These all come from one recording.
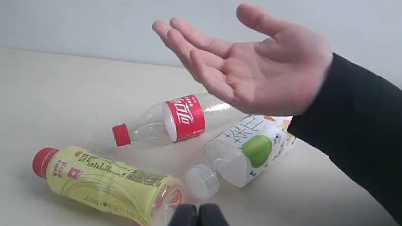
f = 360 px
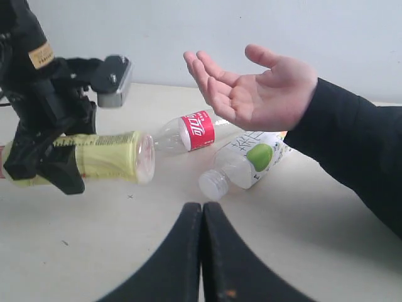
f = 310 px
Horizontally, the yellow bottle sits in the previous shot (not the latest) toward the left.
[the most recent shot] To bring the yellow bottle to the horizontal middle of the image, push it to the right.
